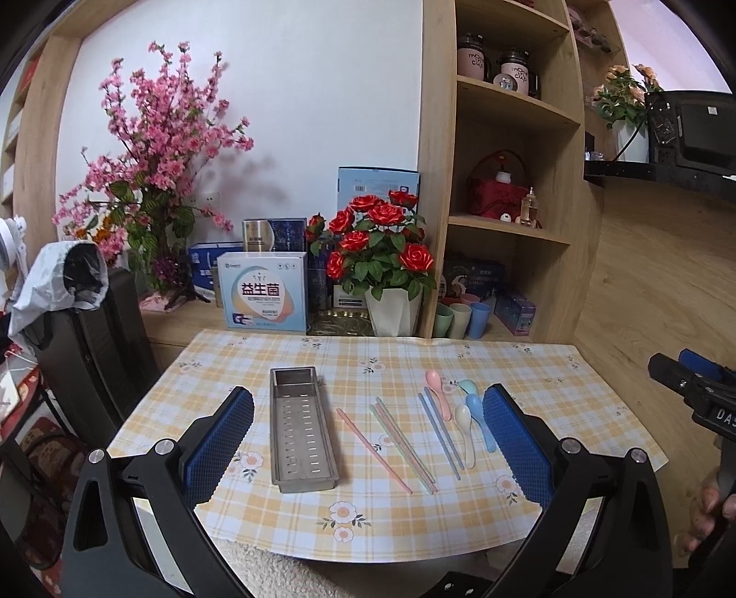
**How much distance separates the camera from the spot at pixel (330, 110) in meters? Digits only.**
0.854

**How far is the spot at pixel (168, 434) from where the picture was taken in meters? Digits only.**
0.403

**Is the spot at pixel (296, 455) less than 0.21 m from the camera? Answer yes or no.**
No.

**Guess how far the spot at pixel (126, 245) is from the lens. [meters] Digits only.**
0.863

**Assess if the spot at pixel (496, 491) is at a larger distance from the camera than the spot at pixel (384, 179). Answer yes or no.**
No.

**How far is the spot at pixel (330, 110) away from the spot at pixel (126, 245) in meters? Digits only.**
1.003

